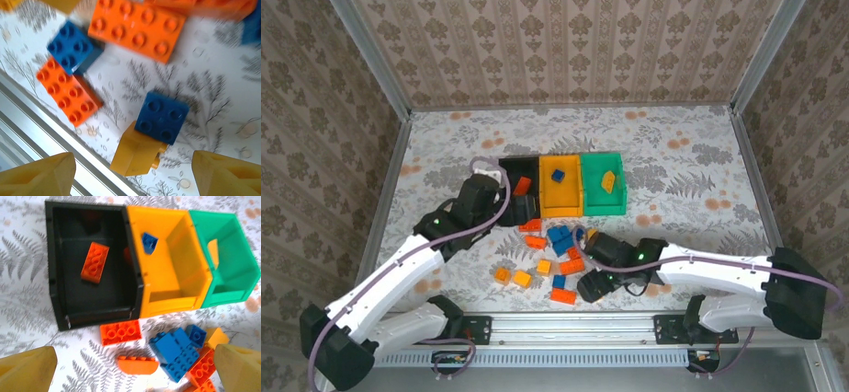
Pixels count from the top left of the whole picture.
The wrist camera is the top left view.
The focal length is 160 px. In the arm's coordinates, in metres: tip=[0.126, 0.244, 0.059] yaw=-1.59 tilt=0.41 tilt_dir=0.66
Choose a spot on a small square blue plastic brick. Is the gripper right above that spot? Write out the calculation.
Small square blue plastic brick: at (162, 117)
Going straight down, the gripper lands at: (139, 147)
Error right in the picture ~ 0.014 m
Error up in the picture ~ 0.018 m
Picture right, in the arm's axes = (cos(yaw), sin(yaw)) = (cos(-1.59), sin(-1.59)) = (-0.019, -1.000)
Picture up, in the arm's axes = (-sin(yaw), cos(yaw)) = (1.000, -0.019)
Move = error right * picture right + error up * picture up = 0.014 * (-0.019, -1.000) + 0.018 * (1.000, -0.019) = (0.018, -0.014) m
Target = tip + move = (0.126, 0.244) + (0.018, -0.014) = (0.144, 0.230) m
Length of the move = sqrt(0.018**2 + (-0.014)**2) = 0.023 m
Lined up (within 0.02 m)? 0.023 >= 0.02, so no
